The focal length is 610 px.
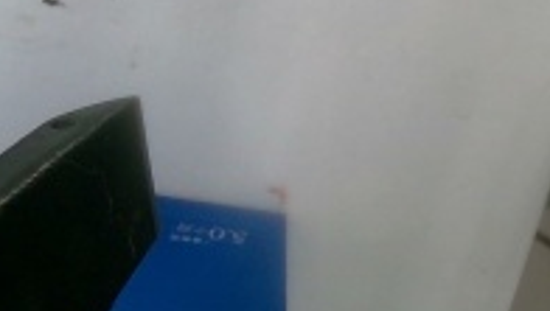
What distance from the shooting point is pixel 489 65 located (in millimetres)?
285

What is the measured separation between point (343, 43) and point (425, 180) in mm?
86

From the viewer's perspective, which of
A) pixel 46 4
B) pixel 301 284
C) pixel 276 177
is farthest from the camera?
pixel 301 284

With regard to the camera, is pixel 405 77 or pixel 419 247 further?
pixel 419 247

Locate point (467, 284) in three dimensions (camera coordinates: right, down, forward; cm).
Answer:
(10.9, 7.4, 33.8)

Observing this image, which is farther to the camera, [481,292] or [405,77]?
[481,292]

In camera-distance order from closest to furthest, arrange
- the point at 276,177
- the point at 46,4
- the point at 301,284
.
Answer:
the point at 46,4 → the point at 276,177 → the point at 301,284

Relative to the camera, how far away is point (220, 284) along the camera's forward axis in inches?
10.12

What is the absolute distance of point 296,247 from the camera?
1.071 ft

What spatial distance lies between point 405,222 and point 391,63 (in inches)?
3.50

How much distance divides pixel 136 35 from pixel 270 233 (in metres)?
0.110

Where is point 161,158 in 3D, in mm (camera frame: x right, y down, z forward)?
(-52, 1, 305)

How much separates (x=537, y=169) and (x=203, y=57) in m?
0.181

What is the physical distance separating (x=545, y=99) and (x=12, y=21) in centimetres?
25.1

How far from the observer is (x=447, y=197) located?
0.315 meters

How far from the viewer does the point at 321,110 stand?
0.969 ft

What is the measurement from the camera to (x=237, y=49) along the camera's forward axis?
0.283m

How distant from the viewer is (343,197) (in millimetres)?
314

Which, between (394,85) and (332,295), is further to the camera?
(332,295)

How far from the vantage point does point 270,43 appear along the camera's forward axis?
0.282 metres

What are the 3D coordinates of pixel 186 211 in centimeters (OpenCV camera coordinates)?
(-4.0, 2.6, 30.3)

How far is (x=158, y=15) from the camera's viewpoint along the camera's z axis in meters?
0.278
